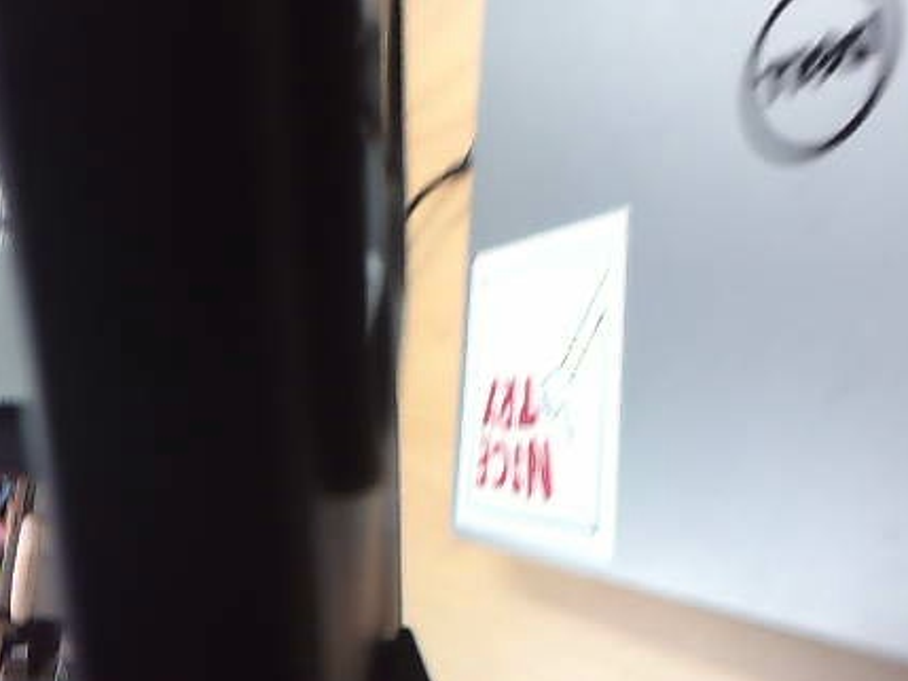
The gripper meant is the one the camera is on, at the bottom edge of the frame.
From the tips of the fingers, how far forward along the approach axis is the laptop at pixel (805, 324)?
Looks like 9.8cm.
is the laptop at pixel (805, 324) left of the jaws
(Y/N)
N
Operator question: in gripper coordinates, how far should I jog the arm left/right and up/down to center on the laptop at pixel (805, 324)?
It's 7.9cm right and 2.2cm down.
